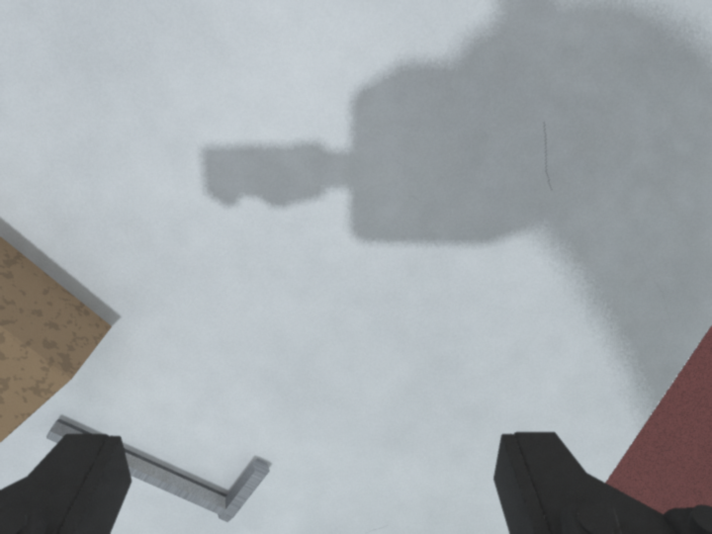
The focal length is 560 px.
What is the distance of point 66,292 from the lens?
0.193m

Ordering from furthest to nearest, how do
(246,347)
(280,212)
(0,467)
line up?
1. (0,467)
2. (246,347)
3. (280,212)

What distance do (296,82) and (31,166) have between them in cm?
8.8

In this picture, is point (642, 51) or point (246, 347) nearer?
point (642, 51)

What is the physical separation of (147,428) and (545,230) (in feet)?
0.548

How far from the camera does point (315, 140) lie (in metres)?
0.172

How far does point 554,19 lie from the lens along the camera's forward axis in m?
0.157

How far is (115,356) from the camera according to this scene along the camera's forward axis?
206 mm

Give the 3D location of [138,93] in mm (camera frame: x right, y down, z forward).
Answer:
(-65, -52, 166)

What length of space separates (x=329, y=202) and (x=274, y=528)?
0.151 metres

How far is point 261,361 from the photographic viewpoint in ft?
0.678

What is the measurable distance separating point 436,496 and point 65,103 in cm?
20.1

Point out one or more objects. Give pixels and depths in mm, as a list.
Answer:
- hex key (181,482): 226 mm

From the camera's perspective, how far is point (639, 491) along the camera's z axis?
1352 mm

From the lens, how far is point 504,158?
174 mm

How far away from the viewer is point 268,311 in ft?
0.649

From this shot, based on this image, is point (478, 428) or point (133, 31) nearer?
point (133, 31)

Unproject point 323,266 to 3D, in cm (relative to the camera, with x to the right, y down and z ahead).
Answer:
(-1.1, 0.0, 19.0)
